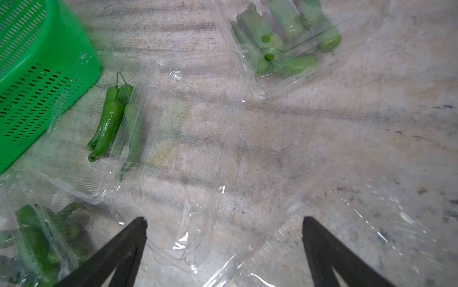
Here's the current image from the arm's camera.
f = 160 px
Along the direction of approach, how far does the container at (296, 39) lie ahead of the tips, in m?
It's 0.135 meters.
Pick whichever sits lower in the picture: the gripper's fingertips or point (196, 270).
In the picture, point (196, 270) appears lower than the gripper's fingertips.
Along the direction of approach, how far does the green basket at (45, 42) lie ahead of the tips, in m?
It's 0.173 meters.
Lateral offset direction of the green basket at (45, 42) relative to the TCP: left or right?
My answer: left.
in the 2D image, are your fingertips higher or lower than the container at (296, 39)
The fingertips are lower in the 2D image.
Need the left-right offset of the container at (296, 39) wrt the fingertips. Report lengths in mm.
77 millimeters to the right, more or less.
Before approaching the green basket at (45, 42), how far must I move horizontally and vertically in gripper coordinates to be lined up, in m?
Move the gripper 0.235 meters to the left and 0.098 meters up.
